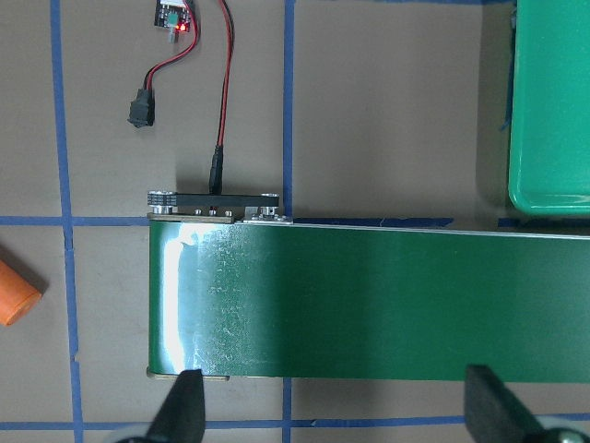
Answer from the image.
Compute the lateral displacement of the plain orange cylinder from the center of the fingertips. (in centimetres)
Answer: 30.6 to the left
How far ahead of the fingertips, along the approach axis, is the plain orange cylinder in centimetres? Just the number.
Answer: 28.6
